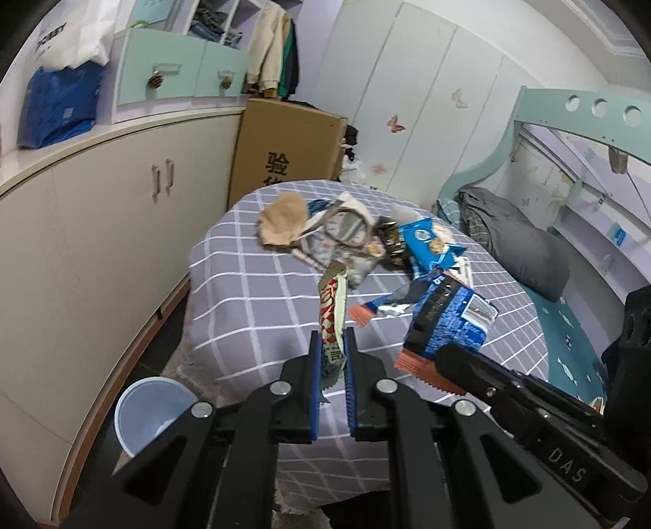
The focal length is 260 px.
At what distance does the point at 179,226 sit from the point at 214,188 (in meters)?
0.27

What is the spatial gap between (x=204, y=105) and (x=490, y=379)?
117.5 cm

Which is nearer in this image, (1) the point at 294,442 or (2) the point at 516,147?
(1) the point at 294,442

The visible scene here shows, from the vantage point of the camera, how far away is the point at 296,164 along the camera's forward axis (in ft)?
3.55

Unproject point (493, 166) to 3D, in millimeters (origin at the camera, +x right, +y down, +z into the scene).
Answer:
(1241, -740, 1497)

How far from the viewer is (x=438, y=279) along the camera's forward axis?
0.16 meters

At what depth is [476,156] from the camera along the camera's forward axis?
4.962 feet

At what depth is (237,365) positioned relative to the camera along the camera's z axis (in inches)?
7.18

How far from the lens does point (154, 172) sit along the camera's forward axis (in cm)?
61.0

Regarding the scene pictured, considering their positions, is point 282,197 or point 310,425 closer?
point 310,425

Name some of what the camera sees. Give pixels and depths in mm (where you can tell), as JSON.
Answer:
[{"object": "curved cream cabinet", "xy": [100, 229]}, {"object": "cardboard box", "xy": [286, 154], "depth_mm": 1059}, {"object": "light blue bin", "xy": [152, 415]}, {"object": "round table", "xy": [262, 295], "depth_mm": 230}, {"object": "blue cookie bag", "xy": [427, 245], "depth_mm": 322}, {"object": "long red-and-white wrapper", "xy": [333, 303], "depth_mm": 123}]

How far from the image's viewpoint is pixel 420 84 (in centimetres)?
131.6

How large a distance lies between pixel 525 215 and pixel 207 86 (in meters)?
2.30

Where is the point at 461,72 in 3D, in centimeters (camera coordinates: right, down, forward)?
(92.6, -133.9, 119.1)

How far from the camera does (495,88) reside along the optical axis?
1182 mm

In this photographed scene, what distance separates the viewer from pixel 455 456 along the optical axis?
0.05m

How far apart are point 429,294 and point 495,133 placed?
6.450ft

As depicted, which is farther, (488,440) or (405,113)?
(405,113)
